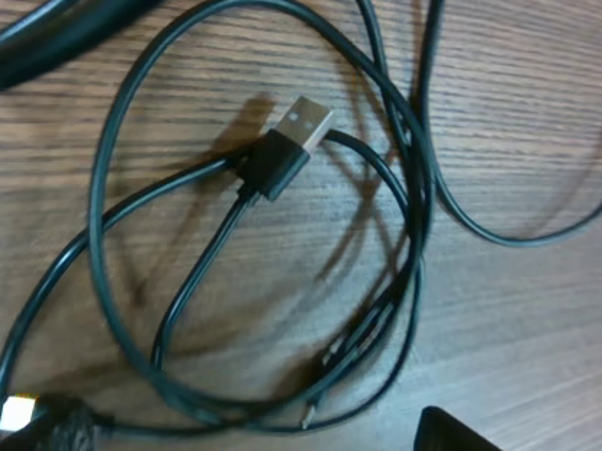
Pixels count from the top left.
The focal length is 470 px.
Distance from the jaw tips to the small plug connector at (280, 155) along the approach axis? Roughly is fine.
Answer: 56 millimeters.
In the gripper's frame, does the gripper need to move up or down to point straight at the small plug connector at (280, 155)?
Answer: Up.
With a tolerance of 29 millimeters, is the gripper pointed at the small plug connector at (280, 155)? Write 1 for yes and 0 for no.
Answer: 0
